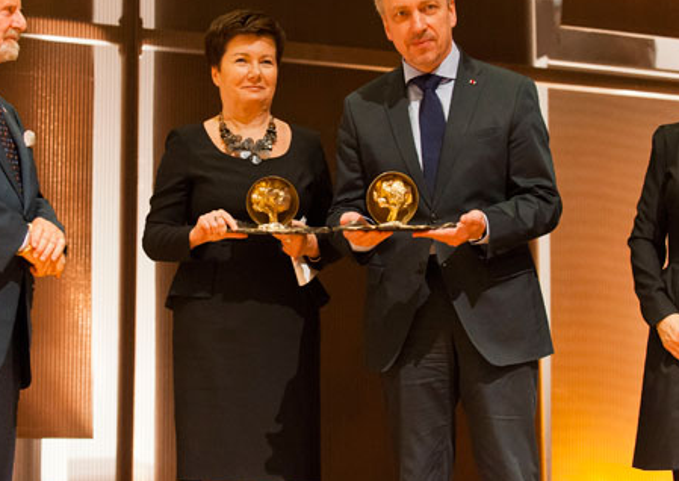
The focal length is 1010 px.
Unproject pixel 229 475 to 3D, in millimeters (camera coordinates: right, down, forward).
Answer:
(-310, 659, 2849)

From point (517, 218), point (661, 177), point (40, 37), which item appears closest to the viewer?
point (517, 218)

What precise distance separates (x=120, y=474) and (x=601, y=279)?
2.09 metres

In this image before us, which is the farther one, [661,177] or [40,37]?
[40,37]

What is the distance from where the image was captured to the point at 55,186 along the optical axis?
12.2 feet

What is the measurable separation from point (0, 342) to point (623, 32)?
2991mm

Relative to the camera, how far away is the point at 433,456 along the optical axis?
2587 millimetres

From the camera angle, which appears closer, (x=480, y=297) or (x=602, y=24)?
(x=480, y=297)

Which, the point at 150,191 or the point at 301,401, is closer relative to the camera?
the point at 301,401

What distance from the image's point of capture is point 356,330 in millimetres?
3992

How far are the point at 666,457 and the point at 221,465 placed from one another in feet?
4.11

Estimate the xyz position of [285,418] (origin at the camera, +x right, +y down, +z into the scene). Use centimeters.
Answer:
(-16, 51, 292)

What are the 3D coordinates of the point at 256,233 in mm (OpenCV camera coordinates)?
(-223, -18, 2693)

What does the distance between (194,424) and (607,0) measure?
8.50 feet

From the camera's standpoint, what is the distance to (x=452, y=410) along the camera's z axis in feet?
8.64

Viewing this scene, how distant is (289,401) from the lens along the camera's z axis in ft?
9.61

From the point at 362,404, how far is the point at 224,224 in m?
1.53

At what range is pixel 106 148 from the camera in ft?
12.3

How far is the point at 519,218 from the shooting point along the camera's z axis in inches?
99.7

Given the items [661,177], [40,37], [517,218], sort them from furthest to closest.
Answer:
1. [40,37]
2. [661,177]
3. [517,218]

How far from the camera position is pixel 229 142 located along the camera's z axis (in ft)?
9.91

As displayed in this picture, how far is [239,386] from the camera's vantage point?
291 cm

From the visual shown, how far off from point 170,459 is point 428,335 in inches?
61.4
